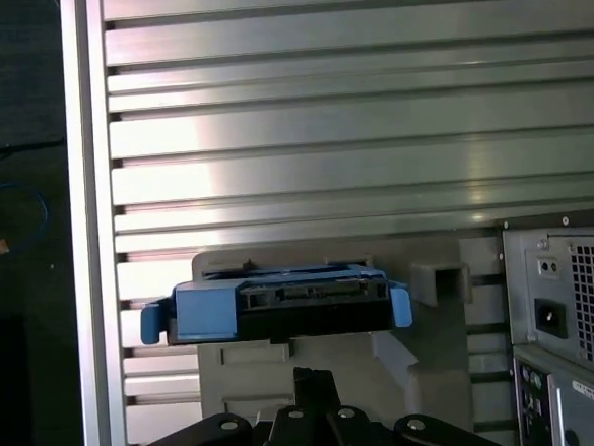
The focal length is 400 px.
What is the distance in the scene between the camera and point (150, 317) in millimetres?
167

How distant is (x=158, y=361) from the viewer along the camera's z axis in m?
0.33

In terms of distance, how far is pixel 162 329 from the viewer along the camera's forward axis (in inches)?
6.80

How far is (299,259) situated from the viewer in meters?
0.32

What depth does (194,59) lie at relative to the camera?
13.30 inches

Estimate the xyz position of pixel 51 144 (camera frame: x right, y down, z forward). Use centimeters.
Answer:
(-70.7, -22.5, 113.4)

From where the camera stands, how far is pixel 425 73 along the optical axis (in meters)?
0.34

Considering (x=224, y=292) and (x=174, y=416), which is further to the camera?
(x=174, y=416)

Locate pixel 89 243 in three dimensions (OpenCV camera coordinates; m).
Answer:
(-0.174, 0.017, 0.331)

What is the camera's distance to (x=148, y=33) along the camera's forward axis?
1.110 feet

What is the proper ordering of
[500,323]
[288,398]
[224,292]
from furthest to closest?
[500,323] > [288,398] > [224,292]

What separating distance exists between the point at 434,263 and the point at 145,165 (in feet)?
0.81

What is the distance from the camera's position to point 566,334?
27.4 cm

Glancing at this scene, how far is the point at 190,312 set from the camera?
0.17 meters

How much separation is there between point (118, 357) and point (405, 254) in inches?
9.89

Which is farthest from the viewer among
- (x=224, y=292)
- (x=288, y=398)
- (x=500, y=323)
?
(x=500, y=323)

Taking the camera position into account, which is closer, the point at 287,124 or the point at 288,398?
the point at 288,398

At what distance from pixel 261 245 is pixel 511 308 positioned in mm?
207

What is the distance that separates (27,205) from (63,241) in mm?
151

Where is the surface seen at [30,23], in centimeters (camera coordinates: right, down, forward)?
(-78.8, -59.0, 116.8)

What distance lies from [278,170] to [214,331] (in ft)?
0.61

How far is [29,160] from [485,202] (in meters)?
1.25

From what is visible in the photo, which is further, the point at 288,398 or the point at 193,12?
the point at 193,12
